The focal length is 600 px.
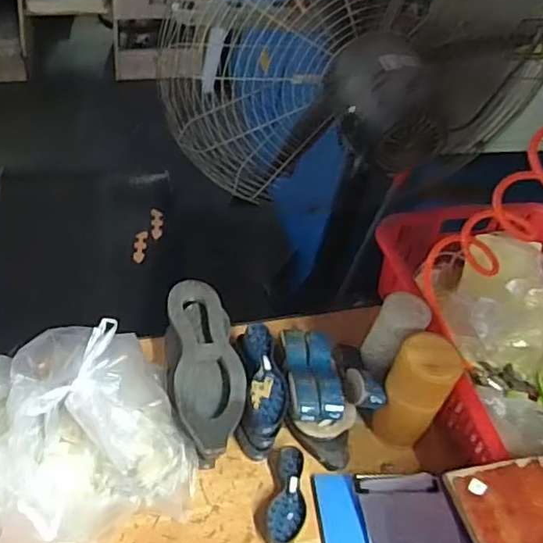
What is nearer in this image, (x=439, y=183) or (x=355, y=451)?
(x=355, y=451)

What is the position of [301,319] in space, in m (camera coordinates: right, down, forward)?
(0.048, 0.084, 1.109)

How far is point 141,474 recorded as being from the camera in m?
0.797

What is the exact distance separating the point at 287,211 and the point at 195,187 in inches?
12.21

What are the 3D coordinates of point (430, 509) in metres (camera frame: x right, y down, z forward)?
(0.209, 0.324, 0.889)

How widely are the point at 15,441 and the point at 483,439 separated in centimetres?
61.5

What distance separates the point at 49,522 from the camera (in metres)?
0.681

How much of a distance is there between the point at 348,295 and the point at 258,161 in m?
0.770

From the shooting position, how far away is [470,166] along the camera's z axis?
124.2cm

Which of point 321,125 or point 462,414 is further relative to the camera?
point 321,125

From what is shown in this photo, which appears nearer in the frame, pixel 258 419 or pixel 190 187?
pixel 258 419

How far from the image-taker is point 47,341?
2.764 feet

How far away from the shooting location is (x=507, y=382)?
1.016 meters

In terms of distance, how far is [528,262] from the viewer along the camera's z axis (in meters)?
1.064

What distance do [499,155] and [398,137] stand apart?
0.393m

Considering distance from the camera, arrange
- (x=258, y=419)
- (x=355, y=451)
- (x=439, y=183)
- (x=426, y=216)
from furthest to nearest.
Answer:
(x=439, y=183)
(x=426, y=216)
(x=355, y=451)
(x=258, y=419)

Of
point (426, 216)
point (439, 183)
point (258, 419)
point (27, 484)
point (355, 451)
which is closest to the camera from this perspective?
point (27, 484)

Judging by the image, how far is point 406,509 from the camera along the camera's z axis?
887 millimetres

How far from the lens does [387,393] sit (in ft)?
2.959

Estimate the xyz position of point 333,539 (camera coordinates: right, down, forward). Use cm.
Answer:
(7.6, 36.0, 85.3)

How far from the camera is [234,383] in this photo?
2.926 ft

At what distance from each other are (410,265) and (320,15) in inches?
17.04

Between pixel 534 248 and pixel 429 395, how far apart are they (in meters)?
0.388
